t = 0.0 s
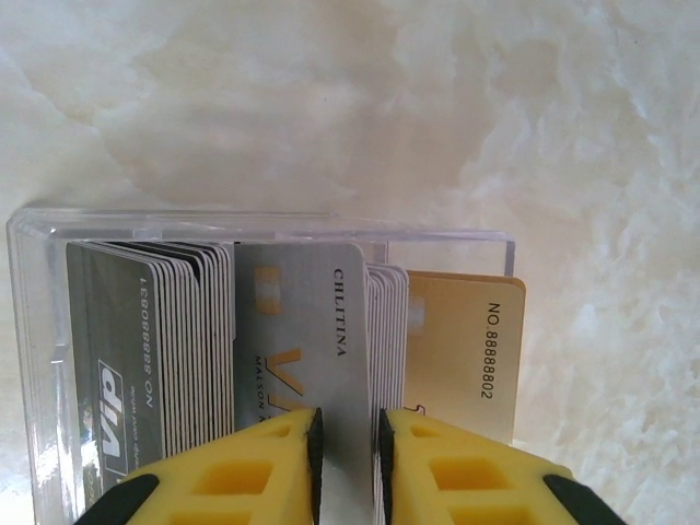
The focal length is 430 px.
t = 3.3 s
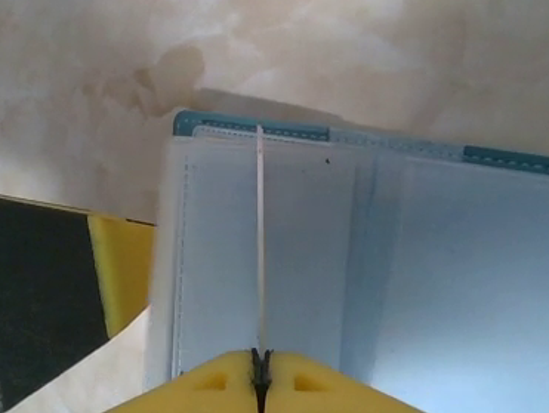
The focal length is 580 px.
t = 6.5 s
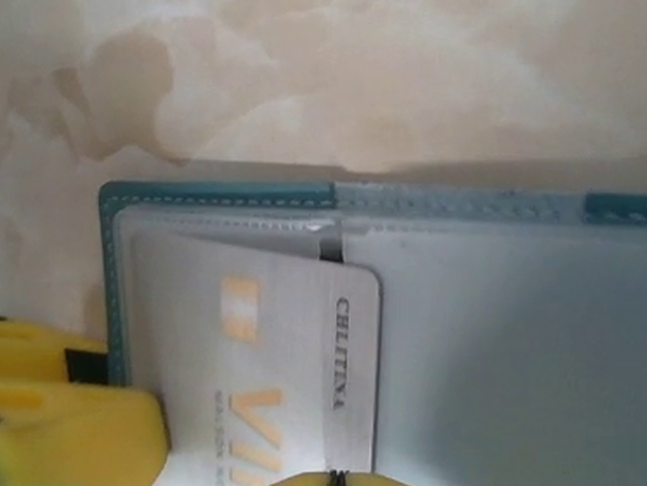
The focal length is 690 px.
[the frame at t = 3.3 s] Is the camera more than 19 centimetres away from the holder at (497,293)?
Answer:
No
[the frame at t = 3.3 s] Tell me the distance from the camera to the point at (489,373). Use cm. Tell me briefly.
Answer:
Close to 14.7 centimetres.
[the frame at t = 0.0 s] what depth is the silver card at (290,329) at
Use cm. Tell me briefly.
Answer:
Roughly 9.3 centimetres.
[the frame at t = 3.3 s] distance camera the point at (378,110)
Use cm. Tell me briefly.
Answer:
Close to 17.2 centimetres.
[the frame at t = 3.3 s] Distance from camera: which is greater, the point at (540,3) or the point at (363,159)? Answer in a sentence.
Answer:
It would be the point at (363,159).
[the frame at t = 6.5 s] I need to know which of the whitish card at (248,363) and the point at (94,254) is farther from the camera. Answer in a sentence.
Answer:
The point at (94,254) lies farther out.
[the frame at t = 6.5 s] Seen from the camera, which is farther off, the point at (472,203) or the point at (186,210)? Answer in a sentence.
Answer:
The more distant is the point at (186,210).
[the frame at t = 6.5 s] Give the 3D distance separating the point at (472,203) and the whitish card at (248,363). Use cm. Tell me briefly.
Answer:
Straight line: 4.9 centimetres.
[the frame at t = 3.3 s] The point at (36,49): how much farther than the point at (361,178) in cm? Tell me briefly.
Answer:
11.5 centimetres farther.
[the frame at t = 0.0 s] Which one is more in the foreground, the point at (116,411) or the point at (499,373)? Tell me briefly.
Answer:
Looks like the point at (116,411).
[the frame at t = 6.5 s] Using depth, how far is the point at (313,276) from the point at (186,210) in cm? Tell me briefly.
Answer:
Just about 3.1 centimetres.
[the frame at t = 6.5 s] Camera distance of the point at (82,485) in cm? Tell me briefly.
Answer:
Maybe 11.2 centimetres.
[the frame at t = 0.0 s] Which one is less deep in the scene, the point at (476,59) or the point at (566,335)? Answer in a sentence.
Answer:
That would be the point at (476,59).
